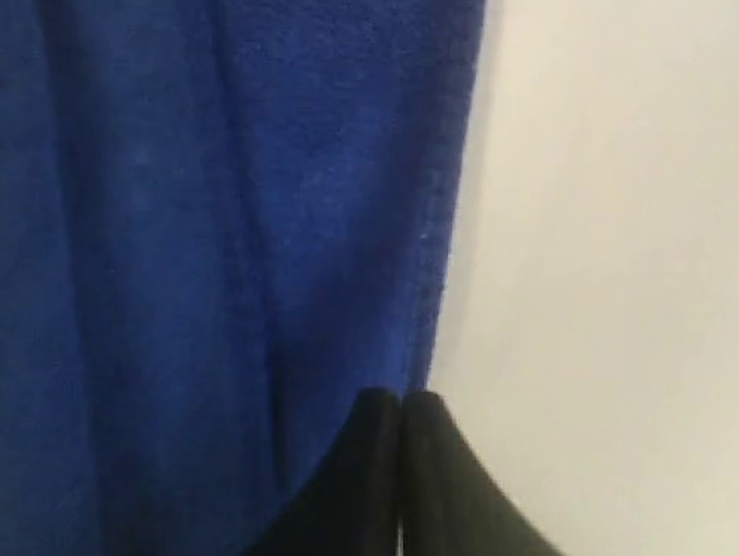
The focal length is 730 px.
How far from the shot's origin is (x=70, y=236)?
12.9 centimetres

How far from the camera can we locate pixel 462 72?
137 millimetres

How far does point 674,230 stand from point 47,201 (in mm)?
122

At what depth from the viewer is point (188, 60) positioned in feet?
0.420

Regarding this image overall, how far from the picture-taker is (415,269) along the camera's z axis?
13.8 cm

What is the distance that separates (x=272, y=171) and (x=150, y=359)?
3.9 cm

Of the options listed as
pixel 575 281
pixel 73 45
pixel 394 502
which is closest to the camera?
pixel 394 502

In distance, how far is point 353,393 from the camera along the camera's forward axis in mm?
138

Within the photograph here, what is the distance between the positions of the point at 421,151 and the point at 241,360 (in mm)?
51

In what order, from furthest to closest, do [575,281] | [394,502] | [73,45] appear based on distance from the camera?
[575,281] → [73,45] → [394,502]

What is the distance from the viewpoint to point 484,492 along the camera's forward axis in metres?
0.086

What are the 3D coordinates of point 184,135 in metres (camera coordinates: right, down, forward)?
(-0.032, -0.025, 0.129)

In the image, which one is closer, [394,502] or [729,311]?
[394,502]

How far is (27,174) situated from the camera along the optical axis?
0.126 m

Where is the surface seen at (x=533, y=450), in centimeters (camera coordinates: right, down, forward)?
(3.5, 3.7, 15.7)

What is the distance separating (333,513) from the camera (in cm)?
8.1

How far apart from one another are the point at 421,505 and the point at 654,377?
0.092 m

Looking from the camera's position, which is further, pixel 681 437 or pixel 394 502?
pixel 681 437

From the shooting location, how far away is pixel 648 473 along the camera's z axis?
161 mm

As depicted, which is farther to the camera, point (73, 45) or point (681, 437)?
point (681, 437)

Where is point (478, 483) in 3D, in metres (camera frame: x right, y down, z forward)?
(0.013, 0.024, 0.088)

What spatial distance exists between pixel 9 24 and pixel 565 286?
113 millimetres

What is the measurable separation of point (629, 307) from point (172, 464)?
0.315 feet
